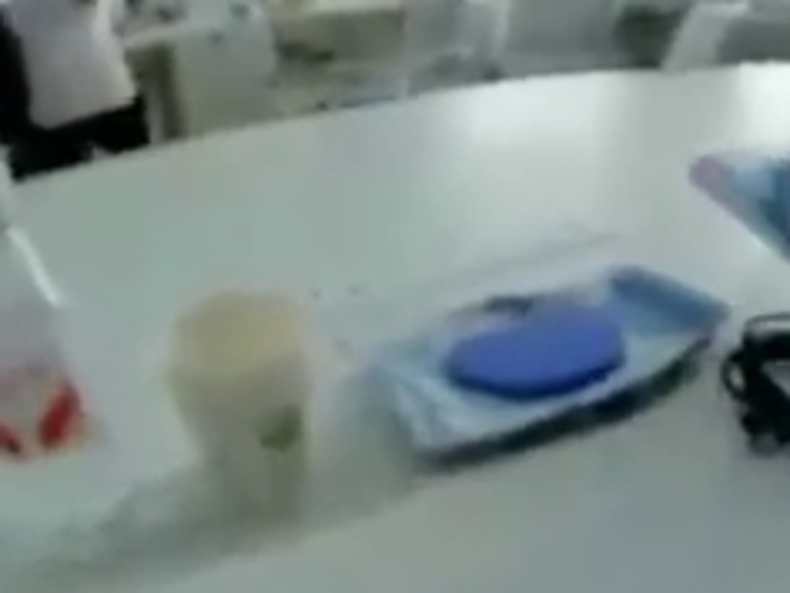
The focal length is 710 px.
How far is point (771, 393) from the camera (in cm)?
33.1
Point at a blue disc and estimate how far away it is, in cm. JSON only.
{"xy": [540, 353], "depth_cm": 39.8}
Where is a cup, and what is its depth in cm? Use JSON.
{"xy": [242, 376], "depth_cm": 28.5}
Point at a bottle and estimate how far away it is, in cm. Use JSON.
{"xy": [18, 383], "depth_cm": 24.7}
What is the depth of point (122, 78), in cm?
198.3
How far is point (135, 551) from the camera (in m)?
0.300
